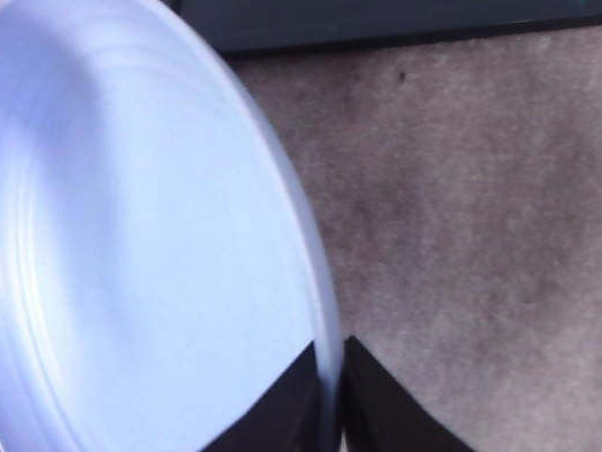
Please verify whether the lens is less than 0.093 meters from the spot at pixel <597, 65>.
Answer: Nope
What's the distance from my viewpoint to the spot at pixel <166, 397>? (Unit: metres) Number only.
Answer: 0.180
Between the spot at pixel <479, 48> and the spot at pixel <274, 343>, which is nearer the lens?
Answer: spot at pixel <274, 343>
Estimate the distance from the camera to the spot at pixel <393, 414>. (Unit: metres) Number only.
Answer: 0.085
